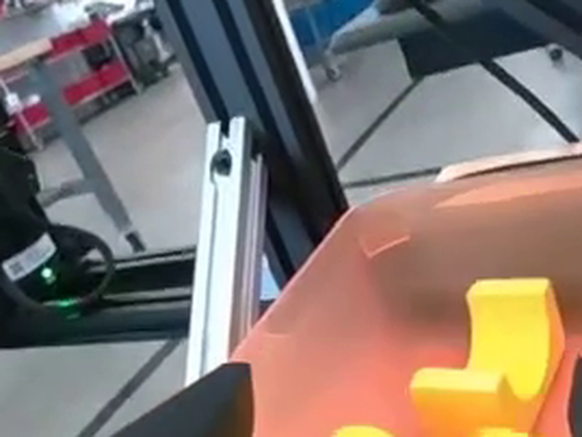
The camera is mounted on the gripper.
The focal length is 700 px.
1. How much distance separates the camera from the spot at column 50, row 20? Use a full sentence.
The camera's distance to the spot at column 50, row 20 comes out to 3482 mm.
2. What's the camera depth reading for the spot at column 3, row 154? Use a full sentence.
The spot at column 3, row 154 appears at a camera distance of 398 mm.
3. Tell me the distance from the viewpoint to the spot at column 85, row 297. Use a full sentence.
Looking through the camera, the spot at column 85, row 297 is about 419 mm away.
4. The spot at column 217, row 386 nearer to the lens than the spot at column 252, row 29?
yes
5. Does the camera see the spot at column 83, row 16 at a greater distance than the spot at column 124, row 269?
yes
